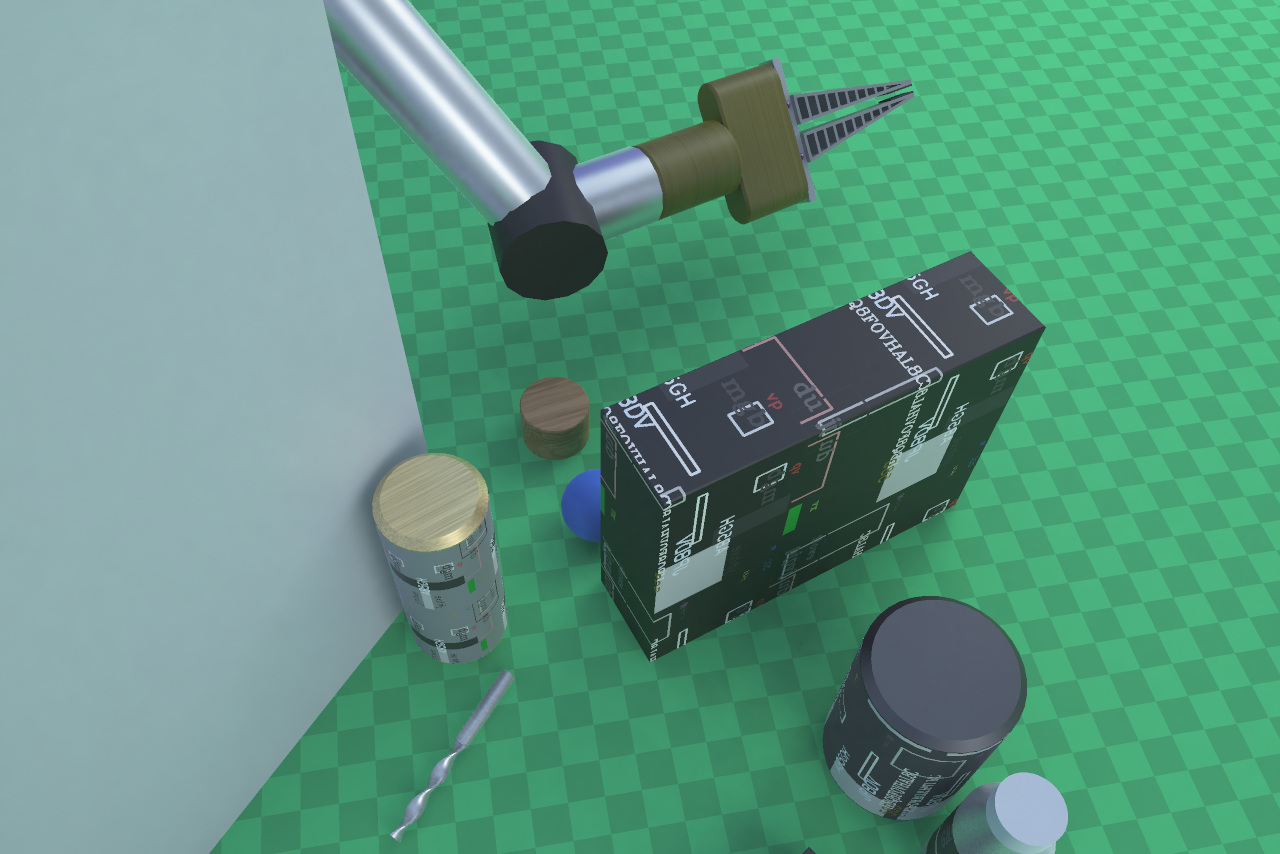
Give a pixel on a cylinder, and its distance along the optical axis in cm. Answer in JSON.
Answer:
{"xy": [555, 418], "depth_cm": 65.2}

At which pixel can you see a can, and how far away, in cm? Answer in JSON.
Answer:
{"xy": [922, 706], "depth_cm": 47.3}

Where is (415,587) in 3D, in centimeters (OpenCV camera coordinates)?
(-10.7, 7.6, 51.9)

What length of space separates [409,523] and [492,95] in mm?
489

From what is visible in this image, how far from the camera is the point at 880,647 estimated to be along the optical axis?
48.8 cm

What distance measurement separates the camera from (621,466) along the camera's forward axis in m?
0.496

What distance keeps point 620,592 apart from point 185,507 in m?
0.258

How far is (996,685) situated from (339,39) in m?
0.444

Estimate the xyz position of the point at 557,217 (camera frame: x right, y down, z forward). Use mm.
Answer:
(-46, -116, 604)

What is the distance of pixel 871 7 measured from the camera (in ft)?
3.130

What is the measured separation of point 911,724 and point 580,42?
25.74 inches

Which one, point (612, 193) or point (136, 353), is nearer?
point (136, 353)

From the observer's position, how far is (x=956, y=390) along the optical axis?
52.8cm

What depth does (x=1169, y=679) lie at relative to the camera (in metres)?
0.601

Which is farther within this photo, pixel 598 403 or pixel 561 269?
pixel 598 403

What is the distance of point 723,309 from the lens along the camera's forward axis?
2.451 ft

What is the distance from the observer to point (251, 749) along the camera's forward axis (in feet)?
1.722

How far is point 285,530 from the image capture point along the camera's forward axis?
1.522 ft

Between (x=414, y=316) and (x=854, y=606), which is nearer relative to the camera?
(x=854, y=606)
